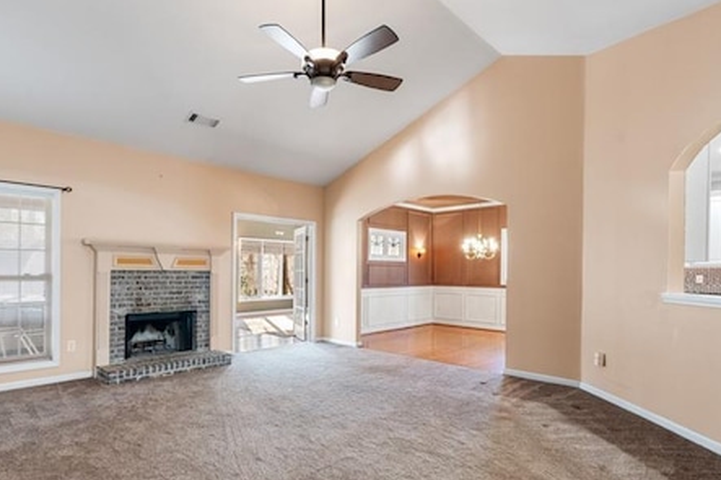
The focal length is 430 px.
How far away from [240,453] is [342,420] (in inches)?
40.3

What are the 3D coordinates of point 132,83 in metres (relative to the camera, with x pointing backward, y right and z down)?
(-4.31, -2.34, -1.57)

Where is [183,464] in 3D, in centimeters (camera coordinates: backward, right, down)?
(-262, -119, 151)

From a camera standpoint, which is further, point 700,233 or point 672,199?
point 700,233

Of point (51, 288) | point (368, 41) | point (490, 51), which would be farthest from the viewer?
point (490, 51)

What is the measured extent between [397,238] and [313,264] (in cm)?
263

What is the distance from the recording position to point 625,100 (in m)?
4.44

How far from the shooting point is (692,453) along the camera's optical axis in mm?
3181

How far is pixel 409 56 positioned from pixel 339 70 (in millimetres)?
1945

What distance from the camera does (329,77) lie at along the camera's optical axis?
10.8 ft

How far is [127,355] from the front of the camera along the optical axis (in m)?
5.08

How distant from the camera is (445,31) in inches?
189

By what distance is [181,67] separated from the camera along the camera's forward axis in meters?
4.27

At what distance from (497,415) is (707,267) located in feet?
12.9

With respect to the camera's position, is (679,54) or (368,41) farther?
(679,54)

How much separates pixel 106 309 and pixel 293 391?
2.52m

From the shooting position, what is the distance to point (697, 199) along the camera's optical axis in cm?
555

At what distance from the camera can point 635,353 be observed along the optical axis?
162 inches

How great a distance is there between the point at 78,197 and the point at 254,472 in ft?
13.0

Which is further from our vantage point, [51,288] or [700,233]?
[700,233]

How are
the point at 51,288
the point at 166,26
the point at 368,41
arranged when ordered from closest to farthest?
the point at 368,41 < the point at 166,26 < the point at 51,288

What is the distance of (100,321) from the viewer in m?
4.77

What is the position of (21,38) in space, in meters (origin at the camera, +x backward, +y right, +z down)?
(-3.45, -2.81, -1.65)
